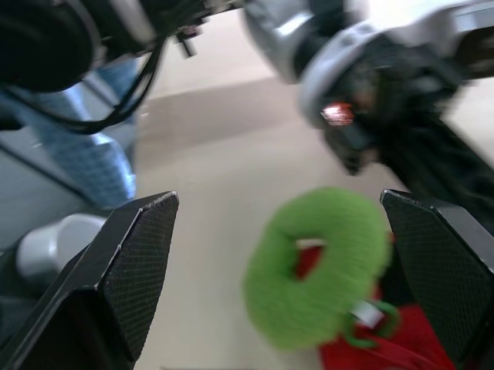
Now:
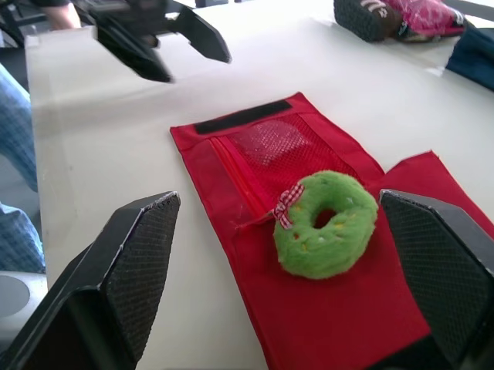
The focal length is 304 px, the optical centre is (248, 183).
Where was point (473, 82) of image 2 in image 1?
out of view
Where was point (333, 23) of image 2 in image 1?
out of view
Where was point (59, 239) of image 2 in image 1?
hidden
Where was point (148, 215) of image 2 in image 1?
on the gripper
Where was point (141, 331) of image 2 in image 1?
on the gripper
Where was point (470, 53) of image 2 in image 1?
out of view
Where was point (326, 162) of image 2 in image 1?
out of view
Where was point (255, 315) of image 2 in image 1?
out of view
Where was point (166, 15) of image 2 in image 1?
out of view
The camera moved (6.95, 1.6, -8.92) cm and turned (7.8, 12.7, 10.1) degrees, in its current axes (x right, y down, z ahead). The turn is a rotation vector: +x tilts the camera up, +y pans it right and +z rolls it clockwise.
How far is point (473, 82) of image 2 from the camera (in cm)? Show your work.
In image 1: out of view, so can't triangulate
Estimated depth ≈ 47.5 cm
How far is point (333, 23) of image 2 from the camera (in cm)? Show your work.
In image 1: out of view, so can't triangulate
Estimated depth ≈ 66.1 cm
